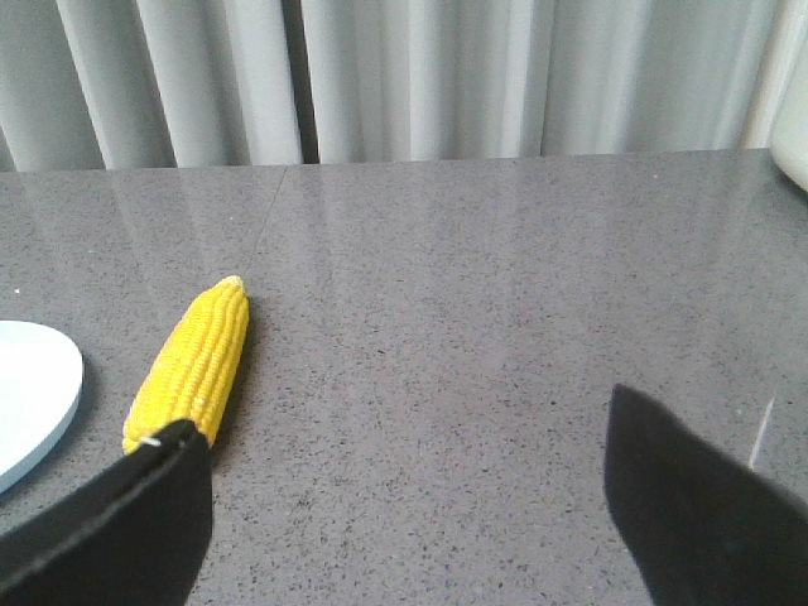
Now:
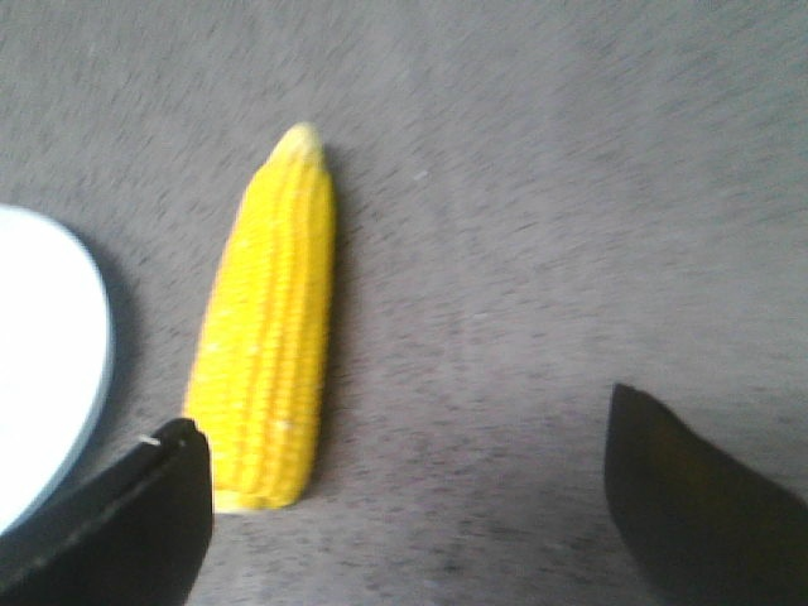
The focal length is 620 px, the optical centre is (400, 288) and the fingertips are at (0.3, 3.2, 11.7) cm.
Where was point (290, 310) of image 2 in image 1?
[214, 349]
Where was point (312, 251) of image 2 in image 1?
[233, 327]
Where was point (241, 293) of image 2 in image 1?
[184, 338]
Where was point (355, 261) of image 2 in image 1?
[260, 352]
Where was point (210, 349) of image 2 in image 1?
[159, 366]
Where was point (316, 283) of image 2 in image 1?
[233, 343]
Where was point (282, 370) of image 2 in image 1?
[205, 376]
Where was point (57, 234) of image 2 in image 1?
[54, 333]
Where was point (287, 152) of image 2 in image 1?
[223, 284]
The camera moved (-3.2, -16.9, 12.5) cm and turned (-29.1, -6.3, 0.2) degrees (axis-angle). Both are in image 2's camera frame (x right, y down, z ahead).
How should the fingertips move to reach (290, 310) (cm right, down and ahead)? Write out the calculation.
Same point in image 1: (214, 349)
Lens distortion: small
Without the rotation = (214, 349) rotated by (29.1, 6.3, -0.2) degrees = (275, 22)
Shift in y = 22 - 310 = -288 px
Pixels from centre = 22 - 288 = -266 px
Depth = (focal length * move down - pixels from centre * move ahead) / shift = (620 * (-16.9) - (-266) * 12.5) / (-288) = (-10478 - (-3325)) / (-288) = -7153 / (-288) = 24.8 cm
Right of the camera = (x - centre x) * depth / focal length = (290 - 400) * 24.8 / 620 = -4.4 cm
Down from the camera = (y - centre y) * depth / focal length = (310 - 288) * 24.8 / 620 = 0.9 cm
Offset = (right, down, depth) - fingertips = (-4.4, 0.9, 24.8) - (0.3, 3.2, 11.7) = (-4.7, -2.3, 13.1) cm
Between the fingers? no
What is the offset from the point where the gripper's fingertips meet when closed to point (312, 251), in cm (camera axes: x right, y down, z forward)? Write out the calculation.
Same point in image 1: (233, 327)
Lens distortion: small
Without the rotation = (233, 327) rotated by (29.1, 6.3, -0.2) degrees = (292, -4)
Shift in y = -4 - 251 = -255 px
Pixels from centre = -4 - 288 = -292 px
Depth = (focal length * move down - pixels from centre * move ahead) / shift = (620 * (-16.9) - (-292) * 12.5) / (-255) = (-10478 - (-3650)) / (-255) = -6828 / (-255) = 26.8 cm
Right of the camera = (x - centre x) * depth / focal length = (312 - 400) * 26.8 / 620 = -3.8 cm
Down from the camera = (y - centre y) * depth / focal length = (251 - 288) * 26.8 / 620 = -1.6 cm
Offset = (right, down, depth) - fingertips = (-3.8, -1.6, 26.8) - (0.3, 3.2, 11.7) = (-4.1, -4.8, 15.1) cm
Between the fingers? no
